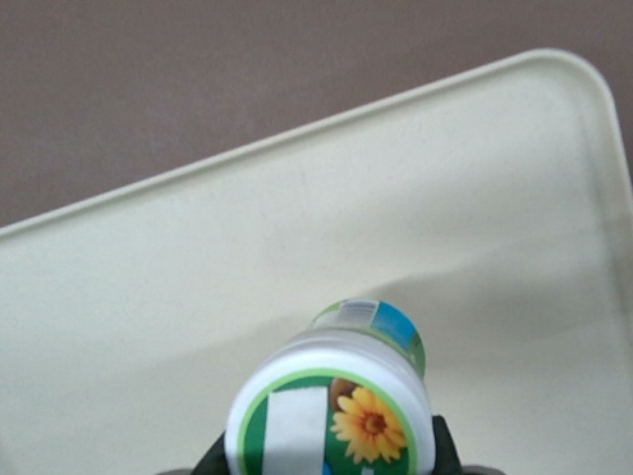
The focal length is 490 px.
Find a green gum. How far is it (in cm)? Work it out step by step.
Location: (333, 450)
Opposite edges: (224, 440), (429, 415)
Span in the image = sqrt((429 - 224)^2 + (440 - 415)^2) = 207 px
Actual span ≈ 5.3 cm
Distance from the camera = focal length * actual span / span in the image = 490 * 5.3 / 207 = 12.5 cm
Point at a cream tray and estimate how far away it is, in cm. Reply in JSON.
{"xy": [491, 213], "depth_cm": 24.7}
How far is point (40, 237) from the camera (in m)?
0.254
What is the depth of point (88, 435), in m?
0.276
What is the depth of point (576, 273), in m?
0.252
